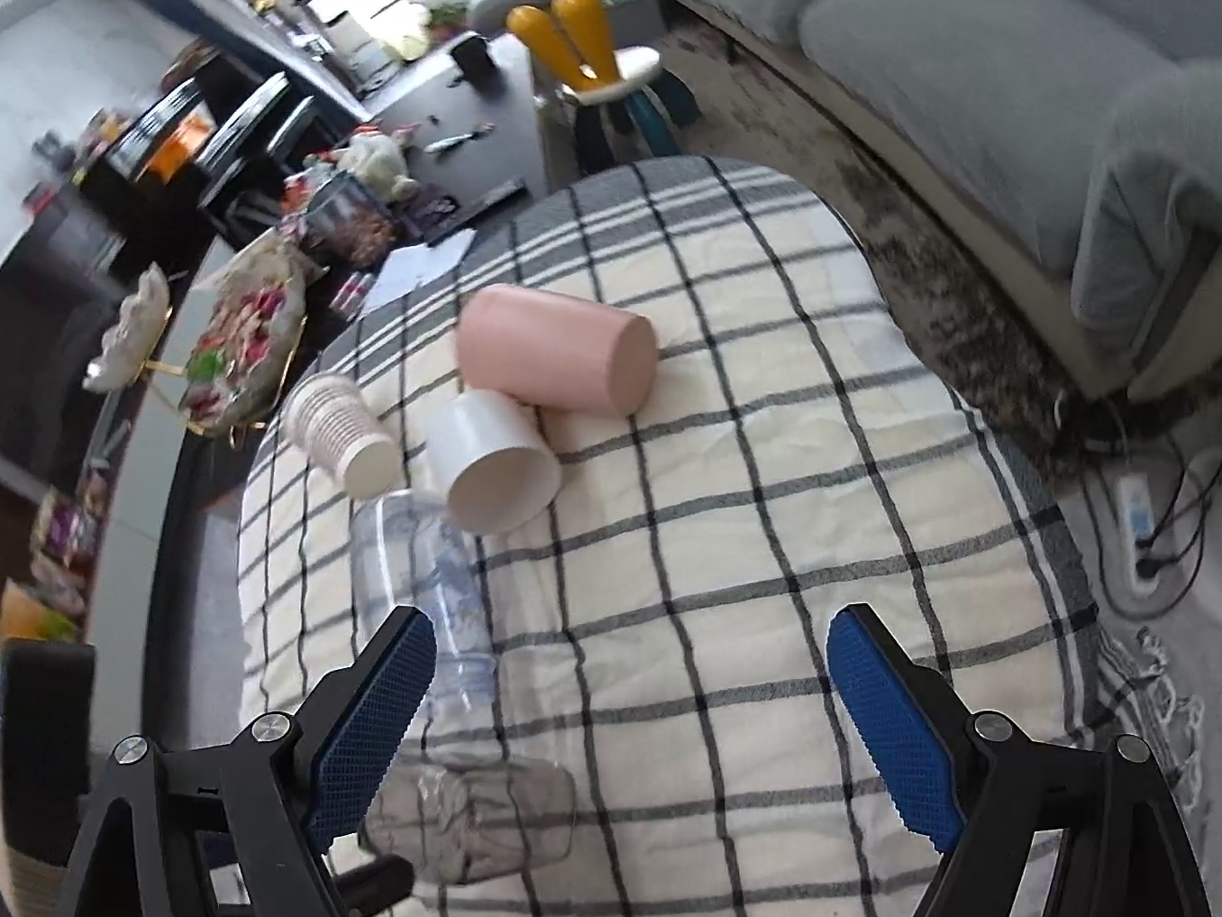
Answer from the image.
Is the pink cup @ (544, 348) broader than 6 in? Answer: Nope
Do you think the white cup @ (495, 474) is narrow enough for the gripper fingers if they open to 1 in? Answer: Nope
The spot occupied by the pink cup @ (544, 348) is where the white cup @ (495, 474) needs to end up; what move in the camera's left/right, up/down and forward/back directions gets it there? I need it in inches. No need to be exact. Answer: 1 in to the right / 3 in up / 0 in forward
